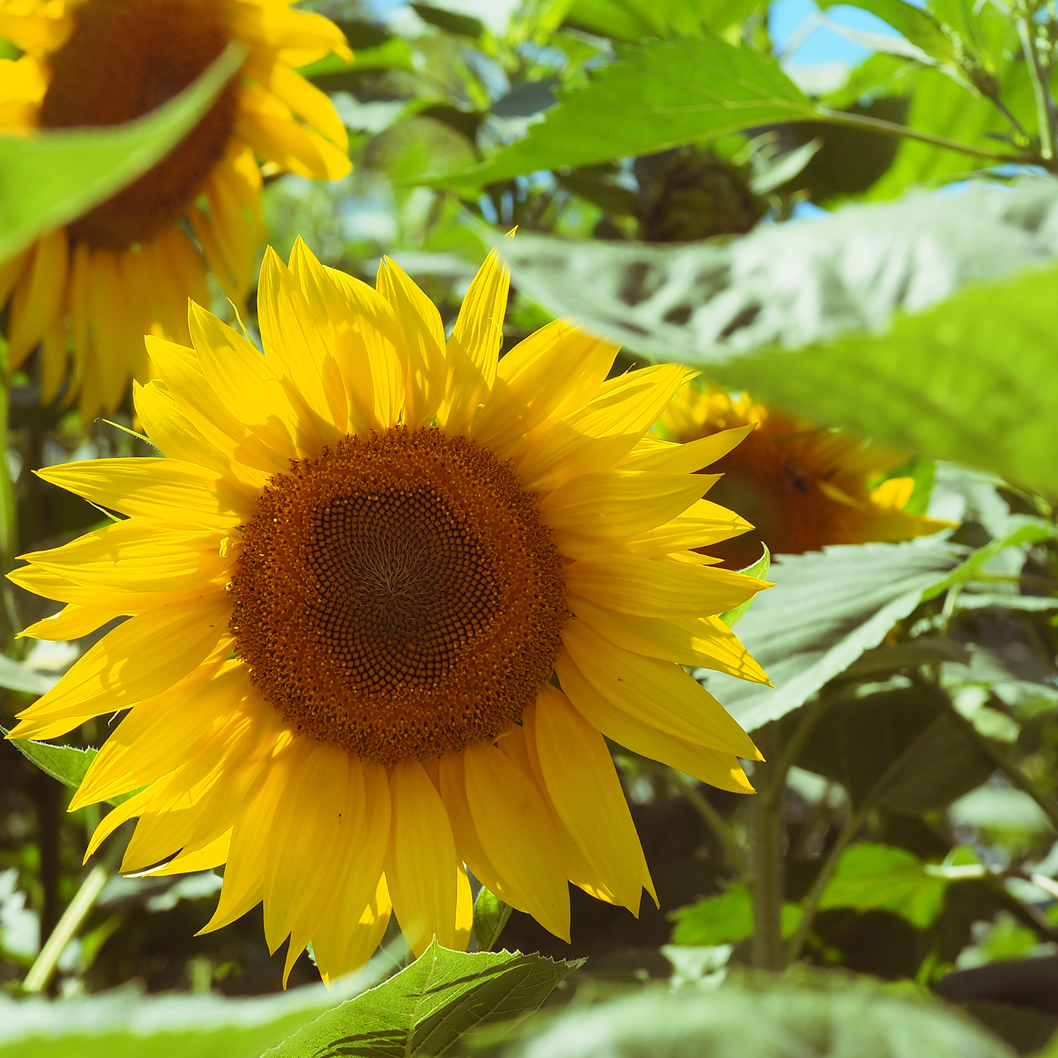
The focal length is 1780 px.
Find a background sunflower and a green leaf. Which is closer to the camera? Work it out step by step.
Background sunflower: at (796, 479), depth: about 81.5 cm
Green leaf: at (362, 1047), depth: about 53.5 cm
Compare the depths: 53.5 < 81.5
Closer: green leaf
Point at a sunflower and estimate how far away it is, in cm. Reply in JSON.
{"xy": [390, 612], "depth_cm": 71.8}
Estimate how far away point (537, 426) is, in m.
0.67
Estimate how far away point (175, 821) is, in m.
0.66
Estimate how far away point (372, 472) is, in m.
0.70
